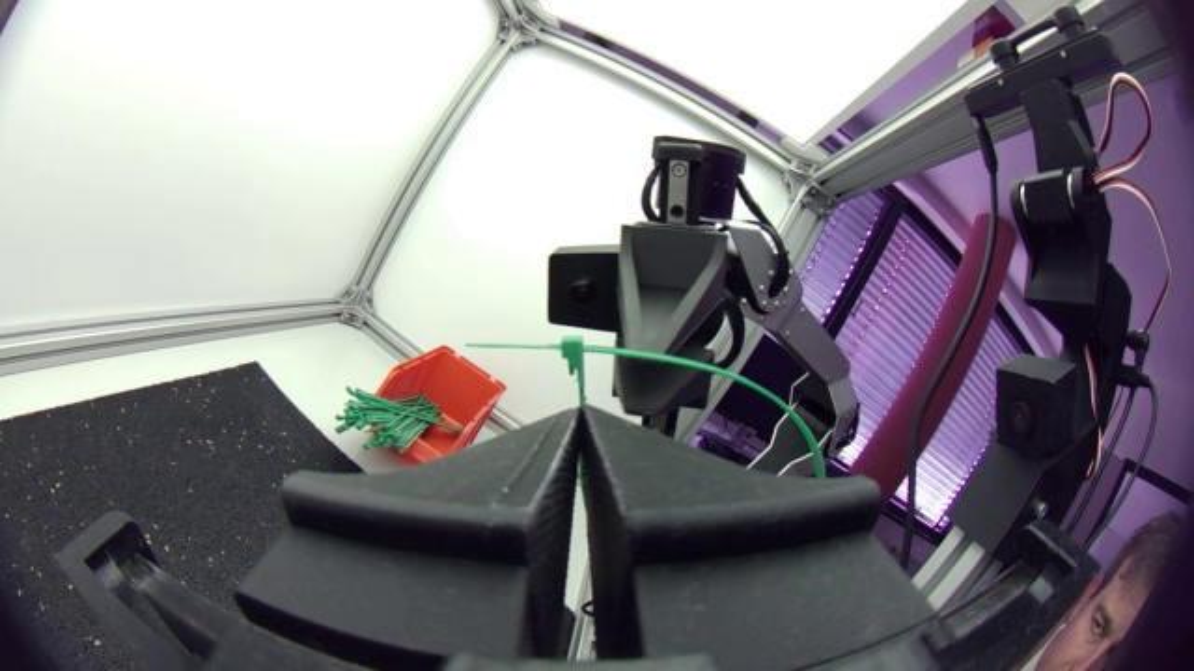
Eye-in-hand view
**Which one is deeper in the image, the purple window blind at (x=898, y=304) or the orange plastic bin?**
The purple window blind, I'd say.

